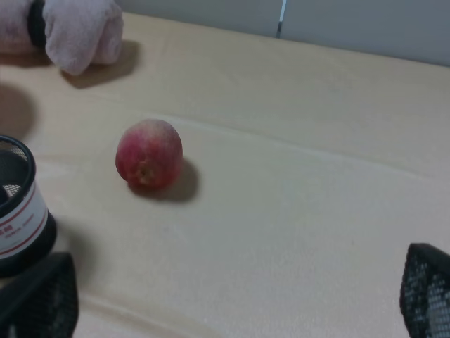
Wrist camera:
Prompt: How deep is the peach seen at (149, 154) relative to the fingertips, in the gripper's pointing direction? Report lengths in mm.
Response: 292 mm.

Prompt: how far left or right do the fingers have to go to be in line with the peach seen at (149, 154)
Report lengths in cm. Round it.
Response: Left 8 cm.

